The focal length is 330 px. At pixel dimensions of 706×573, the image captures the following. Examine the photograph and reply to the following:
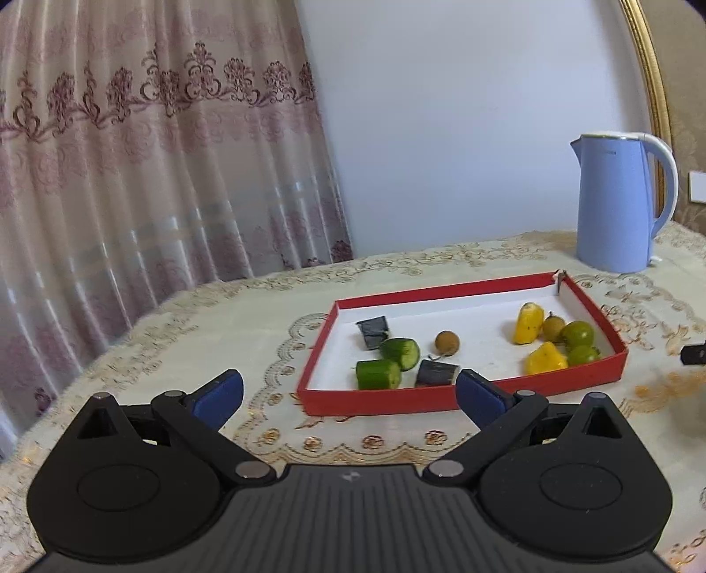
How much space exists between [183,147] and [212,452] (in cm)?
106.6

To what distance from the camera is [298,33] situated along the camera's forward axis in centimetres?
108.2

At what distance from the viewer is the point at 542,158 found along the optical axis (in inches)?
36.48

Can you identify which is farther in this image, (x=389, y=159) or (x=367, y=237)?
(x=367, y=237)

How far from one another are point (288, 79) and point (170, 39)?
0.54 meters

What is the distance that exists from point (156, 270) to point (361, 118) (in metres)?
0.94

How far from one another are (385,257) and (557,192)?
761 millimetres

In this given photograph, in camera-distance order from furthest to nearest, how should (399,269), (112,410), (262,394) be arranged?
(399,269) → (262,394) → (112,410)

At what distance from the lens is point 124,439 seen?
0.197 feet

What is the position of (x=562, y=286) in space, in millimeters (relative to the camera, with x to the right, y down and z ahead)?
(286, -9, 380)

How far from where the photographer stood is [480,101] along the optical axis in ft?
3.09

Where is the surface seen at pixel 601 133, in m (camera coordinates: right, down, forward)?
(0.400, -0.254, 0.367)

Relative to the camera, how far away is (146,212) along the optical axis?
0.78m

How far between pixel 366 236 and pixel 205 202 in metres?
0.71

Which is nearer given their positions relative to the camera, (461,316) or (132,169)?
(461,316)

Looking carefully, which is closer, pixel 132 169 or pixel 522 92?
pixel 132 169

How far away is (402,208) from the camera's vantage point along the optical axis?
1.29 m

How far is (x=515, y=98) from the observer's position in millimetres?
867

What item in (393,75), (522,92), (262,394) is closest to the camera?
(262,394)

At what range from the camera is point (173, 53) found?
737 mm

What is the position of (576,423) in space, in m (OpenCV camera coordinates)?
(0.059, 0.034, 0.067)

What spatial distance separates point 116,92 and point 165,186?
0.35 metres

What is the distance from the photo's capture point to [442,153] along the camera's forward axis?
110.6cm
